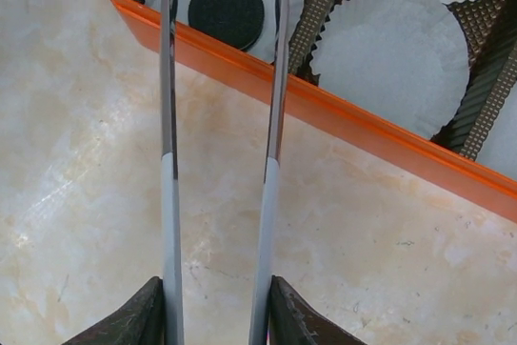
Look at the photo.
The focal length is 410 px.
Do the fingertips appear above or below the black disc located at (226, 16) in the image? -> Below
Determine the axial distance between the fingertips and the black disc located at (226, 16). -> ~177 mm
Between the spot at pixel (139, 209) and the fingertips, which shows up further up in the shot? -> The spot at pixel (139, 209)
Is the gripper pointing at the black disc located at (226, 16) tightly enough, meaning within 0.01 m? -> Nope
